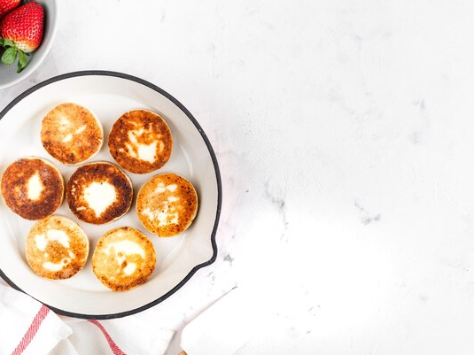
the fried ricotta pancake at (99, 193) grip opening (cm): 7
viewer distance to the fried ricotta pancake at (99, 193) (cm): 87
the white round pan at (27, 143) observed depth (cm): 89
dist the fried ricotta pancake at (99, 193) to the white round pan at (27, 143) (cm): 10
